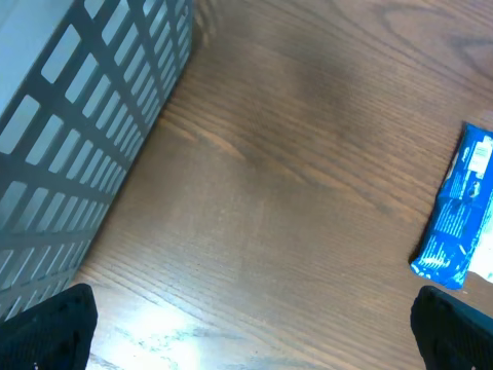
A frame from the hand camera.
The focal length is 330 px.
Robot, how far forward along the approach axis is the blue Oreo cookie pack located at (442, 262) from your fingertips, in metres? 0.216 metres
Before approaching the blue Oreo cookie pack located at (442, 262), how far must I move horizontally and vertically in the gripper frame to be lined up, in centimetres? 20.7 centimetres to the right / 16.1 centimetres down
